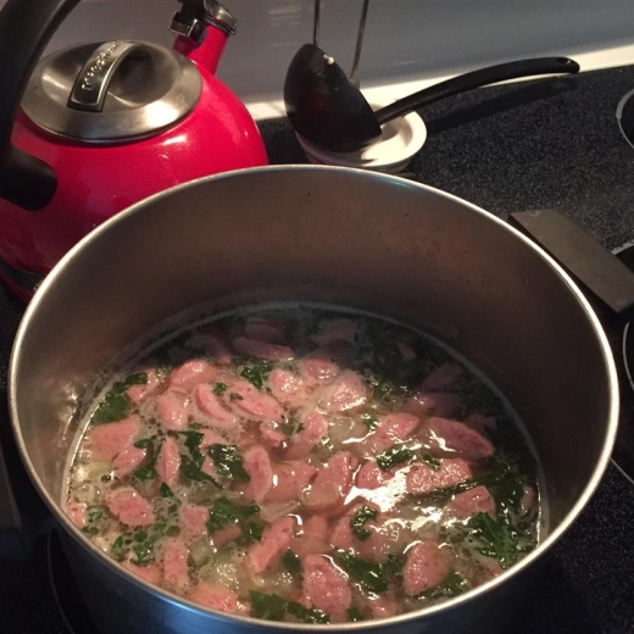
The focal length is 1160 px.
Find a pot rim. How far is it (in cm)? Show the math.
Pixel: (276, 623)
Endpoints: (12, 365), (612, 448)
Size in the image = sqrt((612 - 12)^2 + (448 - 365)^2) = 606 px
Real size ≈ 26.6 cm
Depth = focal length * real size / size in the image = 1160 * 26.6 / 606 = 50.9 cm
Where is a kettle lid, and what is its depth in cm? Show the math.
Pixel: (111, 90)
Endpoints: (23, 98), (201, 83)
Size in the image = sqrt((201 - 23)^2 + (98 - 83)^2) = 179 px
Real size ≈ 10.6 cm
Depth = focal length * real size / size in the image = 1160 * 10.6 / 179 = 68.7 cm
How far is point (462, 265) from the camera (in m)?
0.714
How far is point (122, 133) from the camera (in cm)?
68.1
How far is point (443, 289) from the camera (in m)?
0.748
